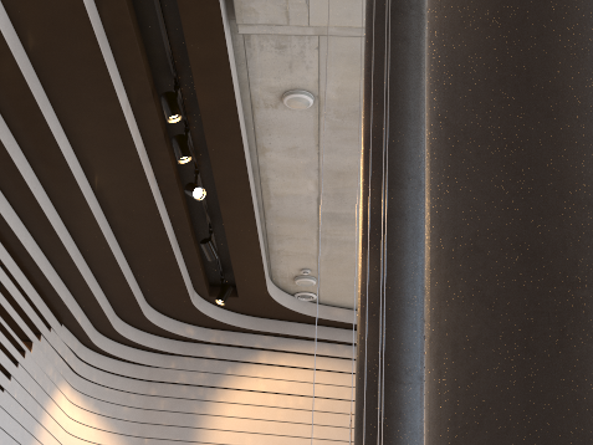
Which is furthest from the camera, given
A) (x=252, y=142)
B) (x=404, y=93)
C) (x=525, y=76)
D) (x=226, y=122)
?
(x=252, y=142)

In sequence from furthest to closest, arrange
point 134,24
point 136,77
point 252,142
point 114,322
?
point 114,322 > point 252,142 > point 136,77 > point 134,24

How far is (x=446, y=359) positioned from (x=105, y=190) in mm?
9188

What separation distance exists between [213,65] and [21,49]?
1.45m

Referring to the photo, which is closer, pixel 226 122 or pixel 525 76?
pixel 525 76

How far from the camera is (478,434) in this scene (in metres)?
1.28

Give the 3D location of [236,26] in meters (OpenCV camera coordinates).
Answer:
(-0.44, -1.43, 8.22)

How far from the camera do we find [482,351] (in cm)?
132

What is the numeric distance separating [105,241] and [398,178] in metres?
5.35

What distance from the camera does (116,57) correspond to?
8563mm

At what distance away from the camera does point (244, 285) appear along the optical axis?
12948 millimetres

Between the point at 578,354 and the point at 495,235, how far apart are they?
189 mm

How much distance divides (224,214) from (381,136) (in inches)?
192

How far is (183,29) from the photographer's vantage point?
8174 millimetres

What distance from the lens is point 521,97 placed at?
55.9 inches

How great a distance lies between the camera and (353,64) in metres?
8.86

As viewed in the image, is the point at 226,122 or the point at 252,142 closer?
the point at 226,122

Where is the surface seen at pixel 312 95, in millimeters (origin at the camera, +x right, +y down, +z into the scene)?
(135, -1062, 9322)

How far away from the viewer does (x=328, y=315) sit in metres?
13.9

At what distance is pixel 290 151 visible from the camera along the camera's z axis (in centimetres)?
1024

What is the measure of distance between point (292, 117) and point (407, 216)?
3657 millimetres

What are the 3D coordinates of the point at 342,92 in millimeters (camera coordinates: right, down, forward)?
(383, -1075, 9258)

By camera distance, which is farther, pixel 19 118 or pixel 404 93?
pixel 19 118
